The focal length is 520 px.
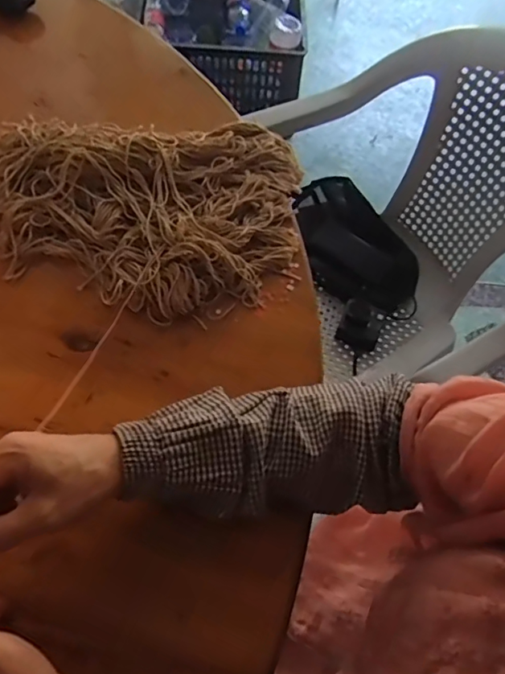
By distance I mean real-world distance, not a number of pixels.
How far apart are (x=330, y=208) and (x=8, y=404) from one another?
2.440 ft

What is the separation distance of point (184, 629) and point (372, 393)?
0.225 m

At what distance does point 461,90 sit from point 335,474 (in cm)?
73.5

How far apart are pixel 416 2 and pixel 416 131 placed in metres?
0.568

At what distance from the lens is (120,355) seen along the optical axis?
478 millimetres

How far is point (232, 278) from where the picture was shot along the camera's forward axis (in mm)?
502

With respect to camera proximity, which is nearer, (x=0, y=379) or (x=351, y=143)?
(x=0, y=379)

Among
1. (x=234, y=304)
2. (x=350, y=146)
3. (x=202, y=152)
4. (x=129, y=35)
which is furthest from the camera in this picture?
(x=350, y=146)

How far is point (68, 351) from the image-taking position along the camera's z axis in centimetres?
47.7

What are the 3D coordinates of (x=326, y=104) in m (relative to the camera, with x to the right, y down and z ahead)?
(0.132, -0.415, 0.920)

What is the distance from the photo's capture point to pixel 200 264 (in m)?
0.497

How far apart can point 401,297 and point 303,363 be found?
56.4 centimetres

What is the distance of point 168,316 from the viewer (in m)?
0.490

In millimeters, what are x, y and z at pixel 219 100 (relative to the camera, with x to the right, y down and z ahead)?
(-43, -306, 665)

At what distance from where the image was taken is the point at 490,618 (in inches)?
10.79

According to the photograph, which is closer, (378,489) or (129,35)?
(378,489)

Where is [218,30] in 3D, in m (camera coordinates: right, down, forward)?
(-0.100, -0.892, 1.499)

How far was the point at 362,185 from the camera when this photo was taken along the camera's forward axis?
5.650ft

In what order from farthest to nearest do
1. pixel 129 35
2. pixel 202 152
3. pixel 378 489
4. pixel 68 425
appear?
pixel 129 35 → pixel 202 152 → pixel 68 425 → pixel 378 489

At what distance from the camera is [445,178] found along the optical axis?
3.002 feet

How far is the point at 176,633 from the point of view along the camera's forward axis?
0.381 meters

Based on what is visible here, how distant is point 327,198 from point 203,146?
502mm

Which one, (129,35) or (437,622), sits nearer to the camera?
(437,622)
